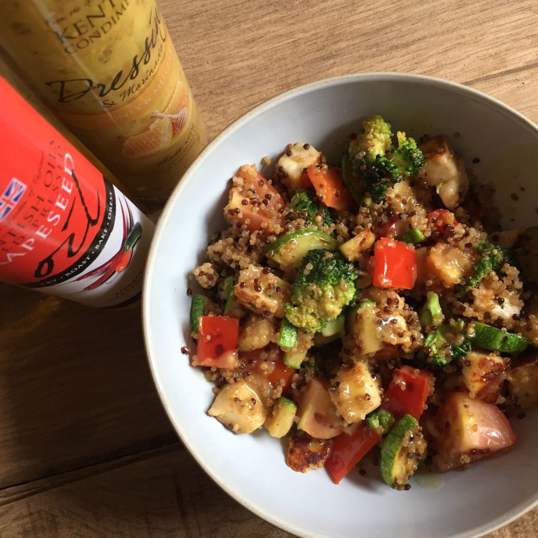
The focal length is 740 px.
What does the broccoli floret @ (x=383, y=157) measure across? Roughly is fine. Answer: approx. 33 millimeters
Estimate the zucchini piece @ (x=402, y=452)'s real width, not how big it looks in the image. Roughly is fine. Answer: approx. 19 millimeters
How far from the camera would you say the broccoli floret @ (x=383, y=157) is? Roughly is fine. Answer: approx. 331 millimeters
